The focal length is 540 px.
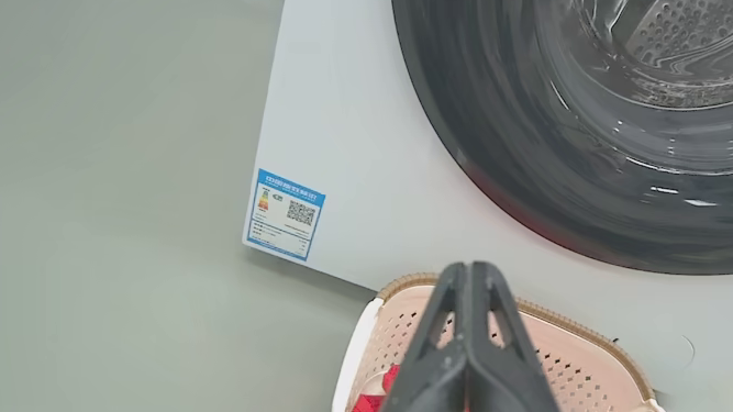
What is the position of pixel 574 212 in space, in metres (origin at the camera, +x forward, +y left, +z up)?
(0.461, -0.186, -0.005)

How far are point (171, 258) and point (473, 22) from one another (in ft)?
1.396

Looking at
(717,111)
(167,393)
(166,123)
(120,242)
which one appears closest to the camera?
(717,111)

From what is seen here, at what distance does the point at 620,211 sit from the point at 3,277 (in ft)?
1.936

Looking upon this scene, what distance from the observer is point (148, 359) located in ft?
1.791

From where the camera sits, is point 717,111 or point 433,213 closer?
point 717,111

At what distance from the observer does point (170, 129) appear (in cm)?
79.9

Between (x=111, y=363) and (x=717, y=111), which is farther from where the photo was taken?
(x=111, y=363)

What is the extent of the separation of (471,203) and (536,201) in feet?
0.240

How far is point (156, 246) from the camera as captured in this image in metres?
0.649

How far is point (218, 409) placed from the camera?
52.8cm

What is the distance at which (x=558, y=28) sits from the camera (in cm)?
41.3

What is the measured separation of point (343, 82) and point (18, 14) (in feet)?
2.075

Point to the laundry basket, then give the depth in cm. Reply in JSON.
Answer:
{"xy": [599, 380], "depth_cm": 50.5}

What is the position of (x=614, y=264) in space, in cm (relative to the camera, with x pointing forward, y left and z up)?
(47.7, -23.6, -5.4)

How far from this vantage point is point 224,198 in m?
0.733

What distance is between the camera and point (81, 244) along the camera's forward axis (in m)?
0.624

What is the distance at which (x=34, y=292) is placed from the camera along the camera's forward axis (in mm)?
568
